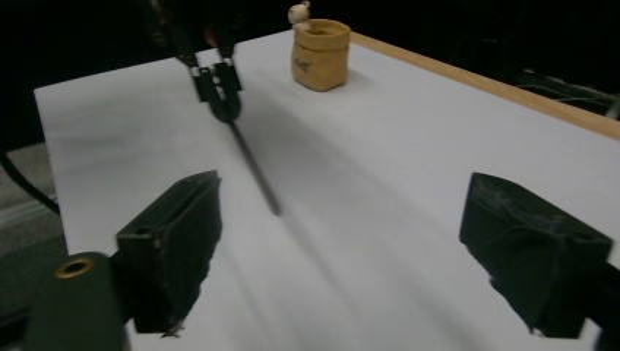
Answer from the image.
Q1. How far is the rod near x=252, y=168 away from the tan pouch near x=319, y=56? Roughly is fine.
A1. About 7 inches apart.

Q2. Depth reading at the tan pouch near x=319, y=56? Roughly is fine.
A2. I'd estimate 16 inches.

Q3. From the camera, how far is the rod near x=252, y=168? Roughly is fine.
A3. 13 inches from the camera.

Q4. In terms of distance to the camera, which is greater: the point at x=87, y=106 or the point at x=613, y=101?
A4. The point at x=613, y=101 sits farther back.

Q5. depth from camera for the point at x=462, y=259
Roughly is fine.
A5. It's 9 inches away.

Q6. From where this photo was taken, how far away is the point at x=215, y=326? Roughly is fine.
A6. Estimated at 8 inches.

